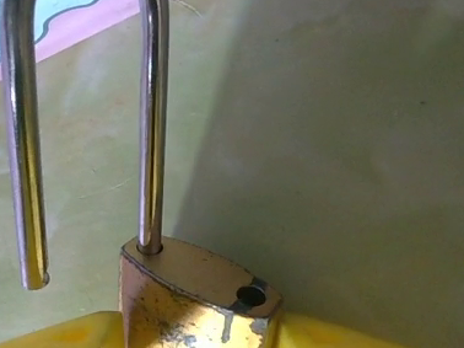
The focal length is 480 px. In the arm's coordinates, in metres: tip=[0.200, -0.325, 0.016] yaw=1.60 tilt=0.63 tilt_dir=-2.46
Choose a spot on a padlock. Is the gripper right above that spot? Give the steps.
Padlock: at (199, 315)
Where the gripper would land: (198, 306)
Gap right in the image: about 0.006 m
Gap up in the image: about 0.004 m
Image right, in the arm's axes = (cos(yaw), sin(yaw)) = (cos(1.60), sin(1.60)) = (-0.029, 1.000)
Image up, in the arm's axes = (-sin(yaw), cos(yaw)) = (-1.000, -0.029)
Move = gap right * image right + gap up * image up = 0.006 * (-0.029, 1.000) + 0.004 * (-1.000, -0.029) = (-0.004, 0.006) m
New position = tip + move = (0.200, -0.325) + (-0.004, 0.006) = (0.196, -0.319) m
Length of the move = sqrt((-0.004)^2 + 0.006^2) = 0.007 m
Lined up (within 0.02 m)? 0.007 < 0.02, so yes
